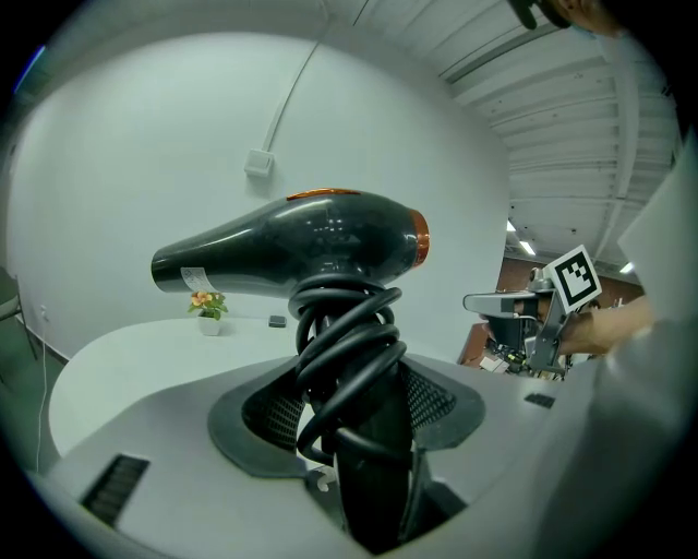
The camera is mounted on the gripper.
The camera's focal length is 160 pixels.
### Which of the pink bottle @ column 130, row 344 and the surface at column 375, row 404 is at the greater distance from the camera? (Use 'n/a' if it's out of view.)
n/a

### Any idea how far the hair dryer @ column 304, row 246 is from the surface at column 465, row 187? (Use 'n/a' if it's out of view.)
1.259 m

